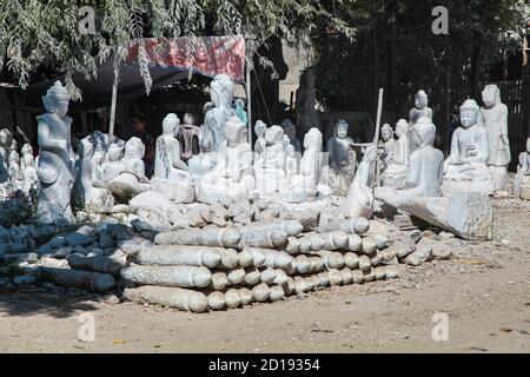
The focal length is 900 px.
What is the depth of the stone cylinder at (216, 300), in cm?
813.3
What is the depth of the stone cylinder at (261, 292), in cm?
850.8
